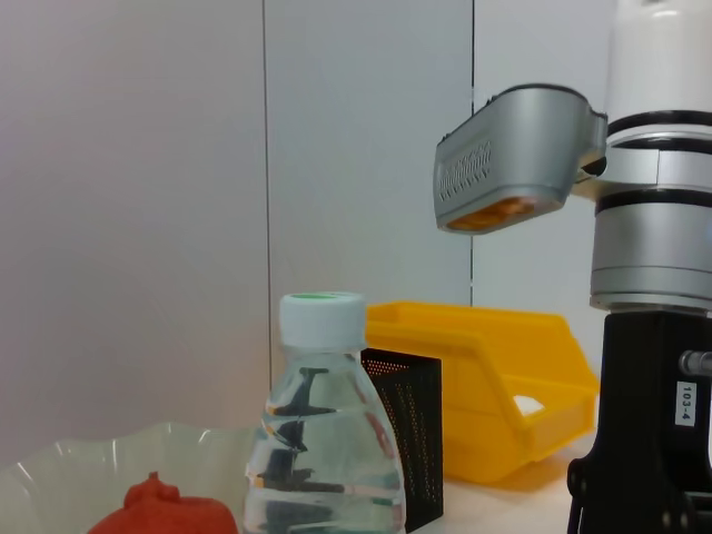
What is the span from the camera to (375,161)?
78.5 cm

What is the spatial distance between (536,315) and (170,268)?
1.075ft

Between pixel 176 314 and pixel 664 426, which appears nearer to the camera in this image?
pixel 664 426

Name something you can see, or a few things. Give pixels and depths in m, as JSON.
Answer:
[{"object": "pen holder", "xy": [412, 435], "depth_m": 0.449}]

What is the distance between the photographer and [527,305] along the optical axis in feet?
3.042

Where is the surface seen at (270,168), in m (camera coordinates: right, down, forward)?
(-0.075, -0.099, 0.656)

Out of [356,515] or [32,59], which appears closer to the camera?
[356,515]

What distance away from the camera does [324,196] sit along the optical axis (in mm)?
718

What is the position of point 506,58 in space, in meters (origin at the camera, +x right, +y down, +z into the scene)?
(0.214, -0.286, 0.922)

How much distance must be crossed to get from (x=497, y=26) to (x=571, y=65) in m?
0.120

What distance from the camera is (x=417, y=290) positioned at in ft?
2.841

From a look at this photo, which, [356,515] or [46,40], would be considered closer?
[356,515]

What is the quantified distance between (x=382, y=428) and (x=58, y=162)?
361 millimetres

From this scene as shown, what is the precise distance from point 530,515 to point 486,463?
0.170ft

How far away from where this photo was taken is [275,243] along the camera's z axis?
0.664 metres

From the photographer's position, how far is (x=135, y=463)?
0.478m

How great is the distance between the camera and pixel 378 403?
249 millimetres

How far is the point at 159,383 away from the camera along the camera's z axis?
1.866ft
